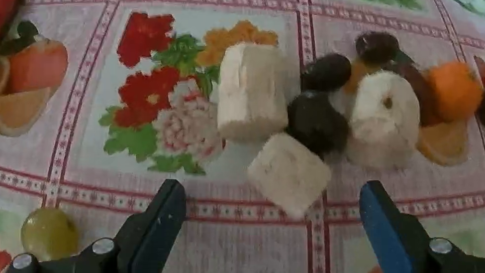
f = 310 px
Prompt: Would a coin placed midway between the beige cut fruit chunk at pixel (286, 172) and the pale peeled chunk at pixel (386, 111) be on the right of the pale peeled chunk at pixel (386, 111) in the photo?
Response: no

Prompt: From the camera's view, a person staring at the pale peeled chunk at pixel (386, 111) hears 'look at the beige cut fruit chunk at pixel (286, 172)'. Which way do they turn, right or left?
Response: left

Prompt: A horizontal line sweeps down the photo from the top edge. Which of the beige cut fruit chunk at pixel (286, 172) or the pale peeled chunk at pixel (386, 111) does it touch first?
Response: the pale peeled chunk

